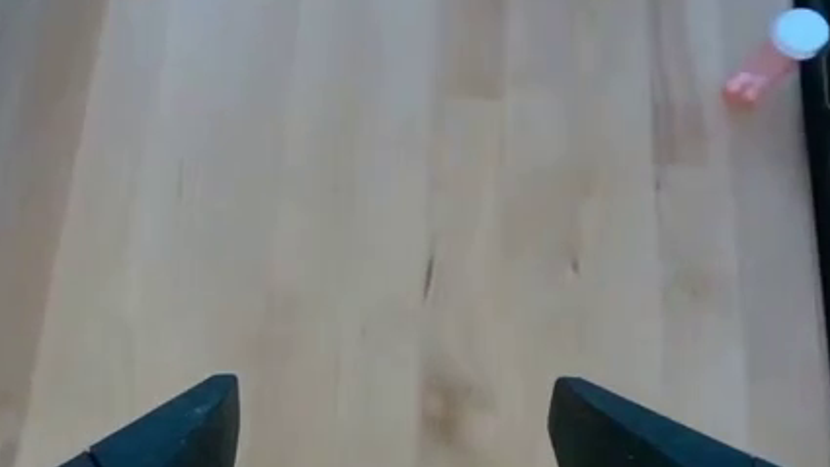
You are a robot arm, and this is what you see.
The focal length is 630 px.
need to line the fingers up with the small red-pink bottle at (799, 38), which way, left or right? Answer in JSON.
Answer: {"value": "right"}
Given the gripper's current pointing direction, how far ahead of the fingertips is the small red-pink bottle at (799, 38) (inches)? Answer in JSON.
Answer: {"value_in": 11.1}
